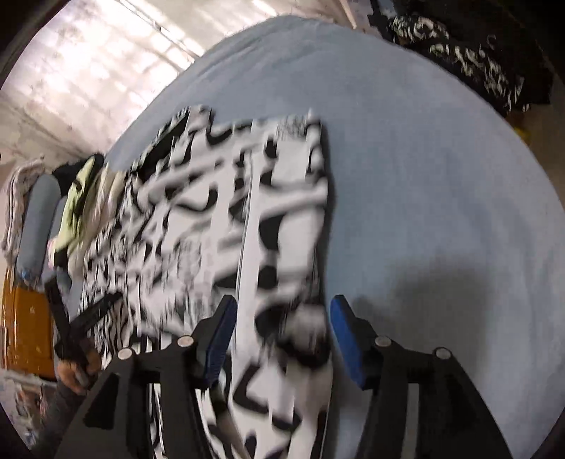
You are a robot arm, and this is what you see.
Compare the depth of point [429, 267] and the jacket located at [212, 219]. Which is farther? I think the jacket located at [212, 219].
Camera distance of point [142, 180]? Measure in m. Somewhere near 0.380 m.
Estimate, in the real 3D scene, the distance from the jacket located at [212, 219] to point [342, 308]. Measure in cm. Somewhere around 19.7 cm.
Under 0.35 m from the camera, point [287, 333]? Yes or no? Yes.
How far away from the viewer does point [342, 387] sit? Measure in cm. 12.6 cm from the camera.
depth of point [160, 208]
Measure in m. About 0.318 m.
